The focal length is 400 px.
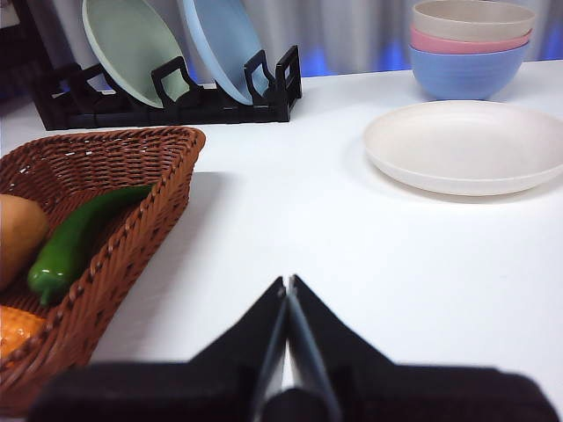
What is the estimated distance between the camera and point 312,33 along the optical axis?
0.74 meters

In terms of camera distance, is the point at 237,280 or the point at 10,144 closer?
the point at 237,280

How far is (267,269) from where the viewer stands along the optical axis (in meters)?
0.31

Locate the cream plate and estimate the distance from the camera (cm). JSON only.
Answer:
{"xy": [466, 145], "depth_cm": 43.2}

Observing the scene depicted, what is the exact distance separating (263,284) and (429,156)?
23.9cm

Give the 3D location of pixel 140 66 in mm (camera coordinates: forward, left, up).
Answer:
(618, 230, 223)

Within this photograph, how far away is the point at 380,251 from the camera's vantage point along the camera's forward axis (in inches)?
12.15

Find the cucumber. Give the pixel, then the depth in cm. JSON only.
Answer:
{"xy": [75, 237], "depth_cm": 29.6}

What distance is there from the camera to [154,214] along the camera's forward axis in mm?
284

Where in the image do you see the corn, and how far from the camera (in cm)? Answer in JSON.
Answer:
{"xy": [16, 327], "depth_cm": 21.7}

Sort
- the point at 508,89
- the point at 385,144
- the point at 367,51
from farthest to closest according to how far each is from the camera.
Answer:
1. the point at 367,51
2. the point at 508,89
3. the point at 385,144

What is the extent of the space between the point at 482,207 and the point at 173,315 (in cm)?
26.4

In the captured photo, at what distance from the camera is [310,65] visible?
0.77 metres

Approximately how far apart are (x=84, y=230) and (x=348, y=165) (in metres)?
0.27

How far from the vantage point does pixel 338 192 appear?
392mm

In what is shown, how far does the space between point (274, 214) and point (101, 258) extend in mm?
168

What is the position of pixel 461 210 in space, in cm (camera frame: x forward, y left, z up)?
(34.1, -14.8, -0.1)

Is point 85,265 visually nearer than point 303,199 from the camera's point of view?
Yes

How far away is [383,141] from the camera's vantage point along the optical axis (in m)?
0.45

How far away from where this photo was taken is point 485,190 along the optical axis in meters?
0.33
